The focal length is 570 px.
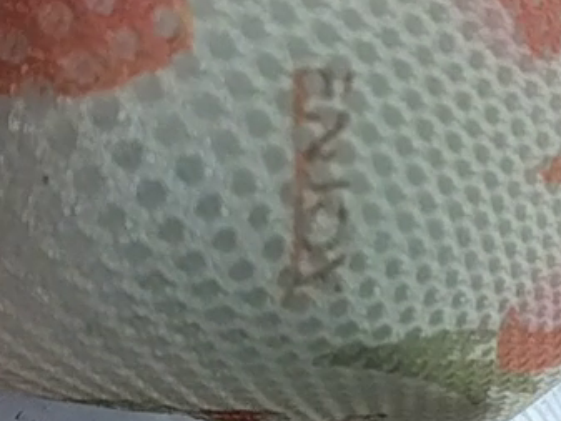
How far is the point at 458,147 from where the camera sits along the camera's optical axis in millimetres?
58

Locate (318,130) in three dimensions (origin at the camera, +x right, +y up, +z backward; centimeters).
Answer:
(0.4, 0.8, -5.4)

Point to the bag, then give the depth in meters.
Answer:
(347,84), 0.053 meters

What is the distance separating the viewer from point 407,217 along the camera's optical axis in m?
0.059

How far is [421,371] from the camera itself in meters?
0.069

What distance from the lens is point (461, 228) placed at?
0.201 feet

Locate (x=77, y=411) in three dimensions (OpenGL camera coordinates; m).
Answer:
(-0.042, -0.041, -0.106)

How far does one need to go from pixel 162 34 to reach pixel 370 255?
31 millimetres

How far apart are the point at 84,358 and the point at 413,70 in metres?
0.050

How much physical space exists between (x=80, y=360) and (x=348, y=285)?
33 millimetres

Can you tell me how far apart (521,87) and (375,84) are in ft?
0.059

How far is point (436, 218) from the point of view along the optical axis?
60 millimetres

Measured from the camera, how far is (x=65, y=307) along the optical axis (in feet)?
0.195

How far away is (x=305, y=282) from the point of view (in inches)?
2.35

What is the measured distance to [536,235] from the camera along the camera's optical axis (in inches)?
2.55
